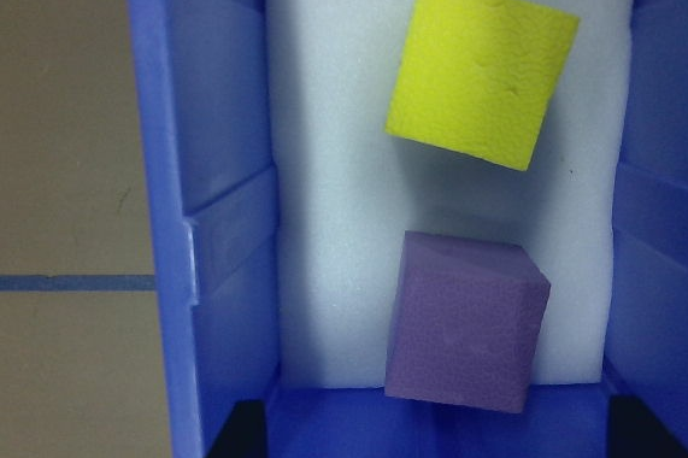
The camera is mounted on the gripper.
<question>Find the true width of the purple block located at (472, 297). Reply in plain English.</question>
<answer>Around 60mm, I'd say.</answer>
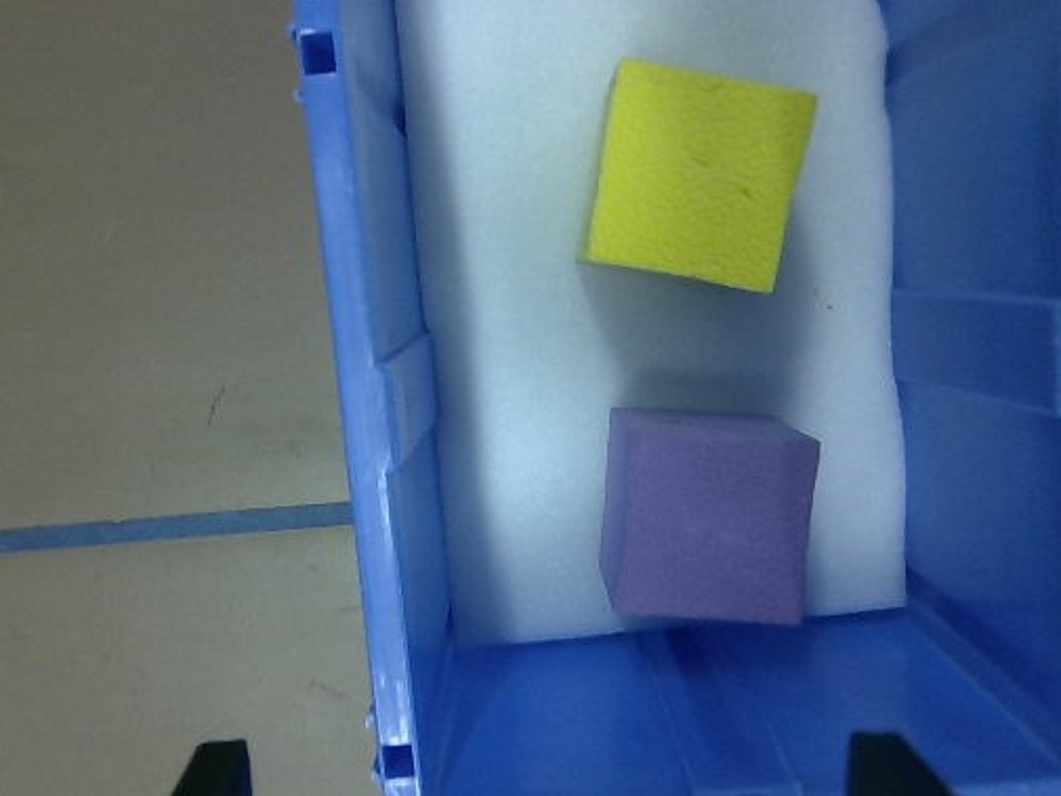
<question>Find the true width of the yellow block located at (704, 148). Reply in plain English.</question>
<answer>Around 57mm, I'd say.</answer>
